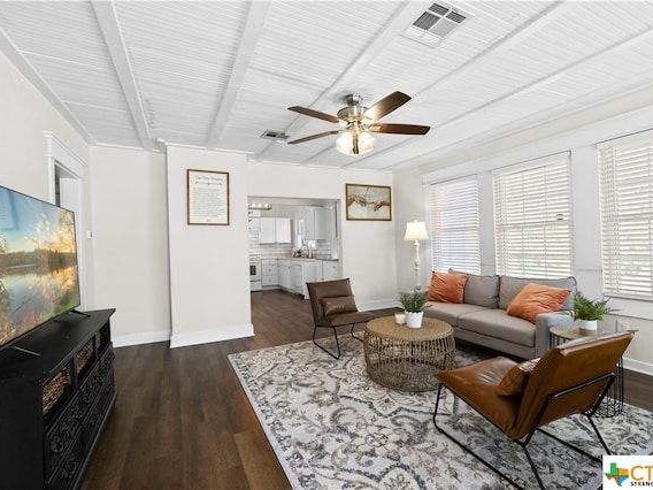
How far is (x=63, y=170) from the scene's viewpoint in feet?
11.2

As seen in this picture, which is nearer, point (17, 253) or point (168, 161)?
point (17, 253)

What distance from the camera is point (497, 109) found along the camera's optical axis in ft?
10.9

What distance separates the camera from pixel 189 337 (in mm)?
4283

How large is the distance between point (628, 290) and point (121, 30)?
184 inches

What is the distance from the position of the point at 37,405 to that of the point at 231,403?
1.45 m

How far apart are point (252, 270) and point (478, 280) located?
619 centimetres

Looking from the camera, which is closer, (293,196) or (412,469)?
(412,469)

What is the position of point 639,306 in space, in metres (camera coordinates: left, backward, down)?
(-2.95, -2.91, 0.58)

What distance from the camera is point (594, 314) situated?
2329 millimetres

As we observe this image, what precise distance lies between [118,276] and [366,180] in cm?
418

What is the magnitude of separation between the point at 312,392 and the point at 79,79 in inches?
123

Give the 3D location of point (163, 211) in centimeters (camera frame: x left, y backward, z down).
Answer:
(224, -450, -47)

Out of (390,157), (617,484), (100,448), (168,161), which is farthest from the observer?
(390,157)

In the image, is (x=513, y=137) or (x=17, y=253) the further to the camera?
(x=513, y=137)

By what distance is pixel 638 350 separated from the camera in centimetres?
292

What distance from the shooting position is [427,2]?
1.77 m

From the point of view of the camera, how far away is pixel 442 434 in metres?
2.08

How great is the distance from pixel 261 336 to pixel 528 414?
3578 millimetres

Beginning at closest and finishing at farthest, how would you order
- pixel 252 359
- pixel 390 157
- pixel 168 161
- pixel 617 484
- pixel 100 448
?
pixel 617 484, pixel 100 448, pixel 252 359, pixel 168 161, pixel 390 157

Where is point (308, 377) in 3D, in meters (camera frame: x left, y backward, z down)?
(0.16, -3.05, 1.26)

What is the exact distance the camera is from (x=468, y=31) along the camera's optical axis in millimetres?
2063

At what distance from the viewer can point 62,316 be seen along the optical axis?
8.01ft
